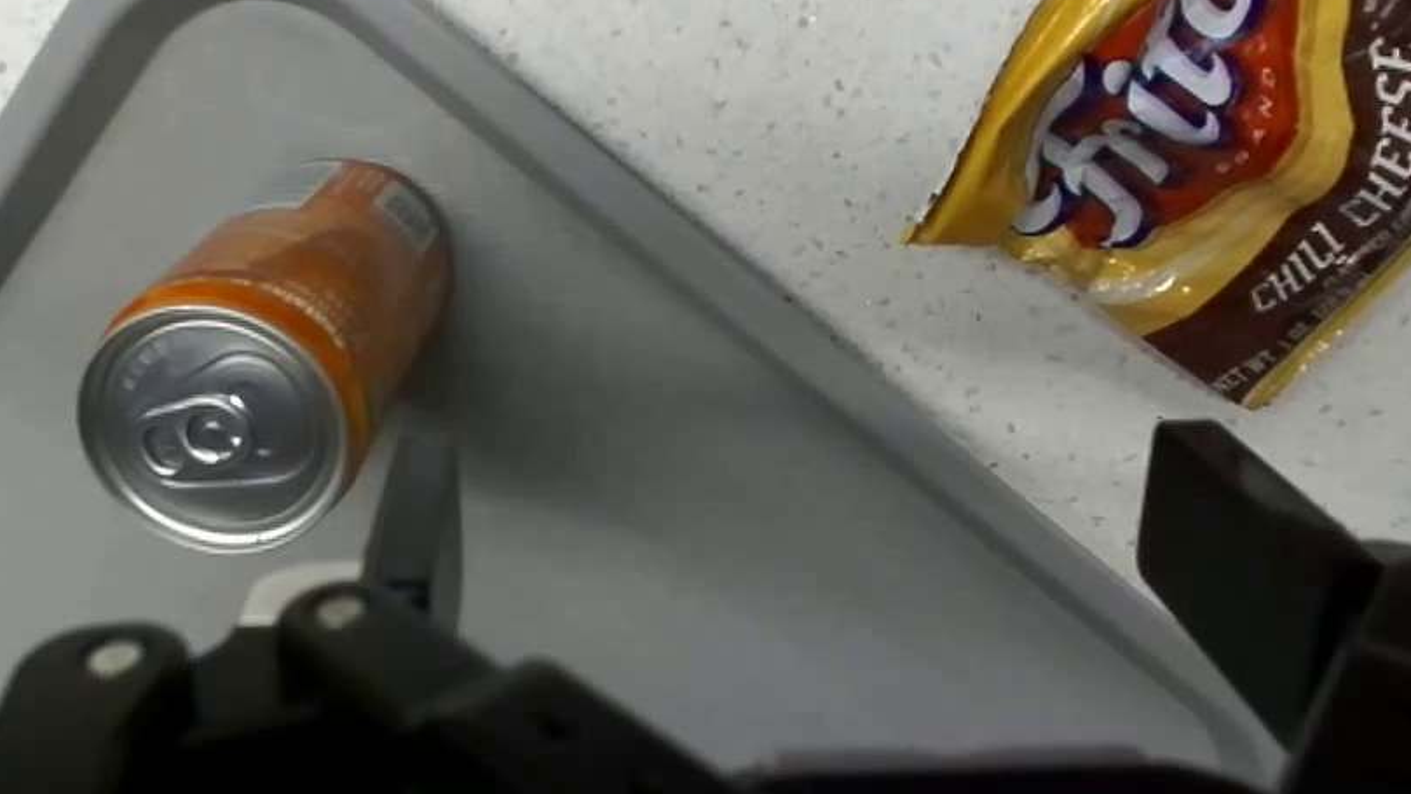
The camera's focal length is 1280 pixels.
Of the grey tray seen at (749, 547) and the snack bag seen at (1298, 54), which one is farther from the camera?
grey tray
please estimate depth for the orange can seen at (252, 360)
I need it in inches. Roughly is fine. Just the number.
9
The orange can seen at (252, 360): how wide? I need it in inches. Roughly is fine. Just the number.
2
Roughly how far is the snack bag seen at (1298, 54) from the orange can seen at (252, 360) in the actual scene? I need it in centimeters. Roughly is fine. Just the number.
22
